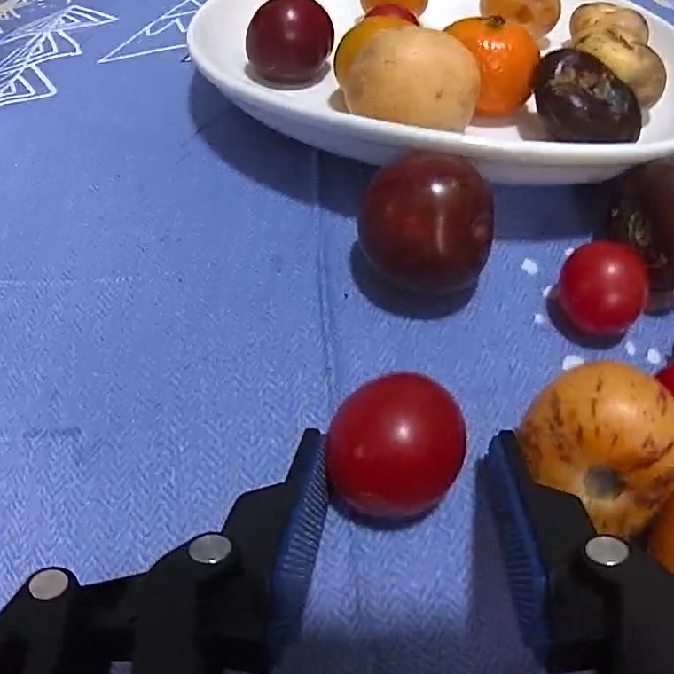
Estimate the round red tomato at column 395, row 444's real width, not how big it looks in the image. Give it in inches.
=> Best guess: 1.1 in.
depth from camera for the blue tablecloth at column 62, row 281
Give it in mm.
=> I'd estimate 154 mm.
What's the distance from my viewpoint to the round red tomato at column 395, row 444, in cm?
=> It's about 10.3 cm away.
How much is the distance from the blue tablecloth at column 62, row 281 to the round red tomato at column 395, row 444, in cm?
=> About 12.8 cm apart.
